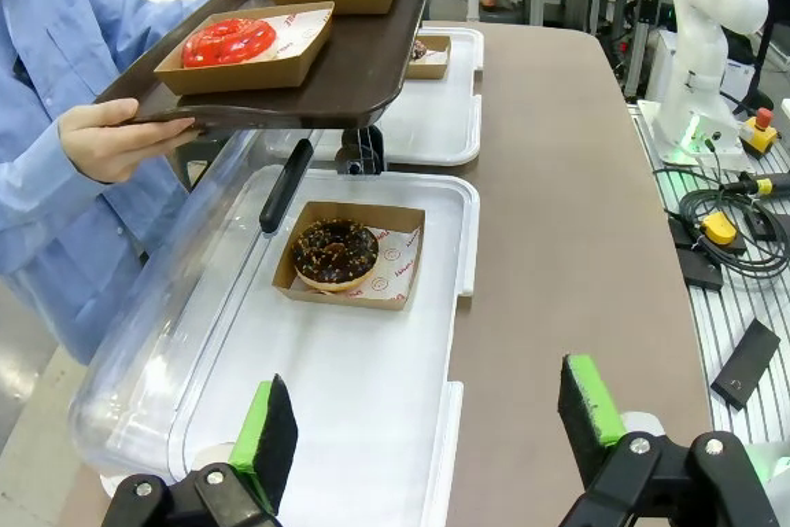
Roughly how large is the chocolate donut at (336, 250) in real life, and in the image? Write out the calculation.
Physical span ≈ 9.3 cm
Edge pixels: (294, 255), (377, 255)
Span in the image = 377 - 294 = 83 px
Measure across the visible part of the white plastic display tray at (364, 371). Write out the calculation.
Physical span ≈ 23.6 cm
Edge pixels: (205, 348), (445, 372)
Span in the image = √((445 - 205)² + (372 - 348)²) = 241 px
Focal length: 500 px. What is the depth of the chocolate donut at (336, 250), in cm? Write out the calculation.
Distance = focal length × physical span / span in the image = 500 × 9.3 / 83 = 56.0 cm
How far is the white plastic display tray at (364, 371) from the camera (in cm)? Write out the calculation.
Distance = focal length × physical span / span in the image = 500 × 23.6 / 241 = 49.0 cm
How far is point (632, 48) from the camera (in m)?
2.490
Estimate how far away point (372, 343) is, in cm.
47.5
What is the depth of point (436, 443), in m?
0.396
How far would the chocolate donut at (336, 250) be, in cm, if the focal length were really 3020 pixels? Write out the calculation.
Distance = focal length × physical span / span in the image = 3020 × 9.3 / 83 = 338.4 cm
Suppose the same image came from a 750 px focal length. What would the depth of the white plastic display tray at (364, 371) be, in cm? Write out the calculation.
Distance = focal length × physical span / span in the image = 750 × 23.6 / 241 = 73.4 cm
